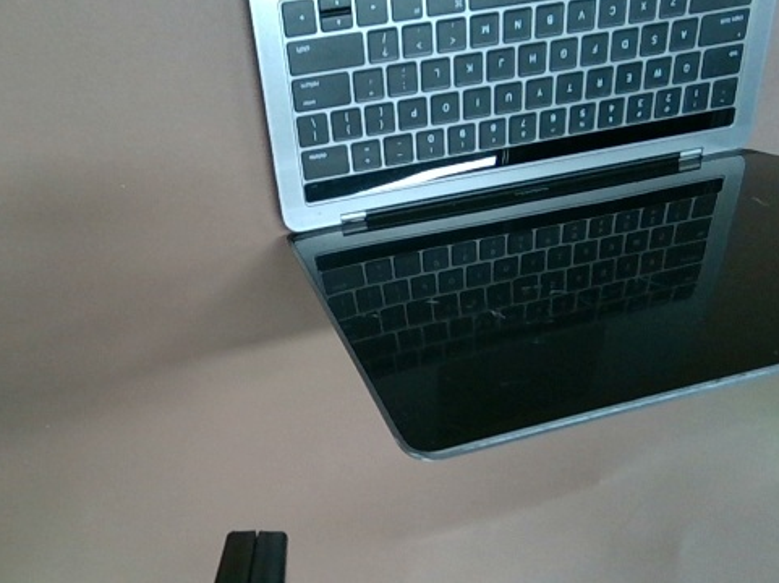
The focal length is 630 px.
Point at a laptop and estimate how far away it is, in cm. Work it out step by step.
Location: (509, 117)
Edges: (279, 196), (736, 196)
Span in the image = 736 − 279 = 457 px
Physical span ≈ 24.6 cm
Distance from the camera = focal length × physical span / span in the image = 630 × 24.6 / 457 = 33.9 cm
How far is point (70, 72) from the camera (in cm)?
30.8
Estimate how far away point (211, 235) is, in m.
0.36
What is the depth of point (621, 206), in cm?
34.0
